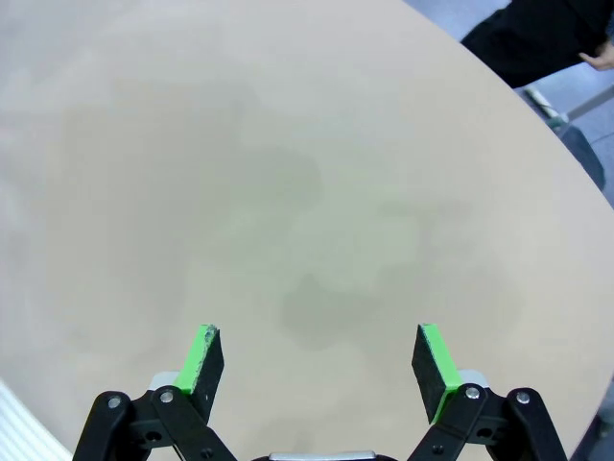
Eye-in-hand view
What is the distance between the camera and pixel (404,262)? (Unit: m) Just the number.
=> 0.279
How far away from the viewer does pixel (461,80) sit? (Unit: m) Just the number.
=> 0.311
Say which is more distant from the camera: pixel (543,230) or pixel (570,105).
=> pixel (570,105)
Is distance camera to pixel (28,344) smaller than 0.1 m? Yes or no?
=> No
